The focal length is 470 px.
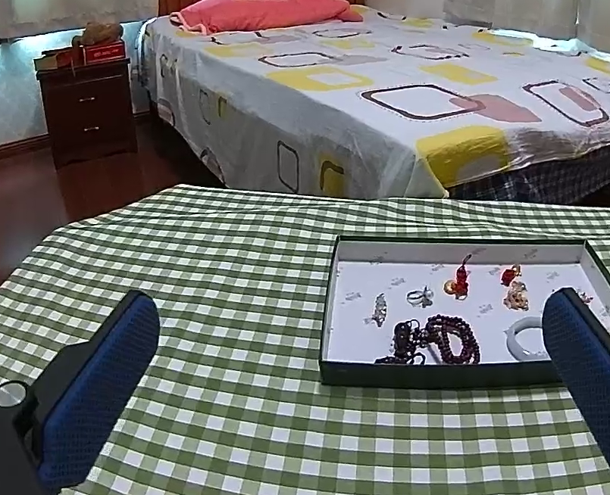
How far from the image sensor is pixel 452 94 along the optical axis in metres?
1.00

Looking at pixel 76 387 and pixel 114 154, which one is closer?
pixel 76 387

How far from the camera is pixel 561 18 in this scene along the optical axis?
1.60 m

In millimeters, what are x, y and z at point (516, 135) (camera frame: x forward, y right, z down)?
(819, 409, -209)

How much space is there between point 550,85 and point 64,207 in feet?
5.97

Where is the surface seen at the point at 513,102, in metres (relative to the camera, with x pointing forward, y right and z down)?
(0.985, 0.492, -0.333)

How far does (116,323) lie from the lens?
0.323 ft

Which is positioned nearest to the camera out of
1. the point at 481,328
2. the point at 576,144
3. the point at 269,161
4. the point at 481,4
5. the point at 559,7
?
the point at 481,328

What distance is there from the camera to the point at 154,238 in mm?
634

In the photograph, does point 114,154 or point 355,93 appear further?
point 114,154

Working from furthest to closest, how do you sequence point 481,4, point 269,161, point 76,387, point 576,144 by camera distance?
point 481,4, point 269,161, point 576,144, point 76,387

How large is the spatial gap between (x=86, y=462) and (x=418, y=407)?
14.13 inches

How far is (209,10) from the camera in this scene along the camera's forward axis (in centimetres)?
203.4

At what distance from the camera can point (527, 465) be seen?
32.5 centimetres

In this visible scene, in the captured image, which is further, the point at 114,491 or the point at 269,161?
the point at 269,161

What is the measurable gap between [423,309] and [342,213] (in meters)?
0.23

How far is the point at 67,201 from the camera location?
1771mm

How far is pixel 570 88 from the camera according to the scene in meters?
1.16

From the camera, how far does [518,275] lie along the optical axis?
0.54 m

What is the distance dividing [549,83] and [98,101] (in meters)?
1.92

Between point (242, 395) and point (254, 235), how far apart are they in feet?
0.90

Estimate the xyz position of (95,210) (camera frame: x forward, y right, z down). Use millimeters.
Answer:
(1721, -835, -120)

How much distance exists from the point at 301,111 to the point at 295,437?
2.496 feet
